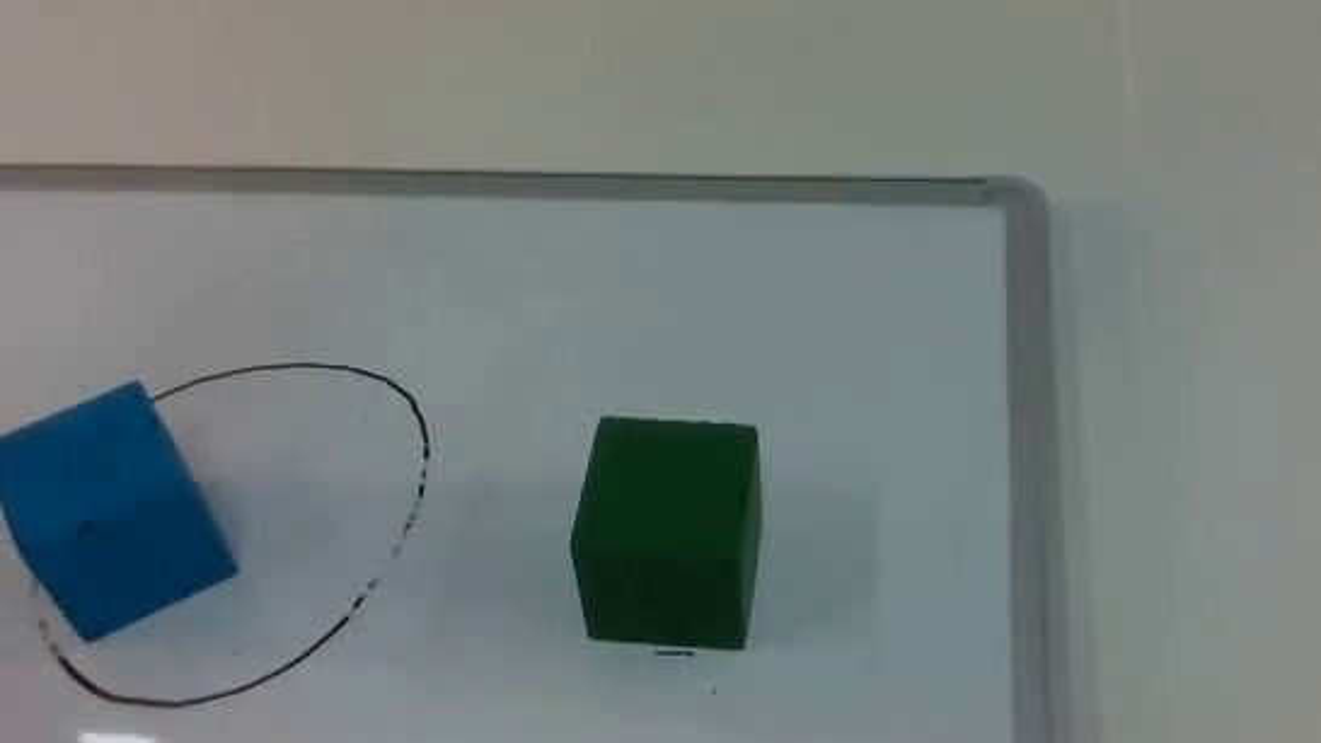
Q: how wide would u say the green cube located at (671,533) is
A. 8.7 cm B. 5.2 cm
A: B
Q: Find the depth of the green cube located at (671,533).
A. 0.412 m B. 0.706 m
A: A
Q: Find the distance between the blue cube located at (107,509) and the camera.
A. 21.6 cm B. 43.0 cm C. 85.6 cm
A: B
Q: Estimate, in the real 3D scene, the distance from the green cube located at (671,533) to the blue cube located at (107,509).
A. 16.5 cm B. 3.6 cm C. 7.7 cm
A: A
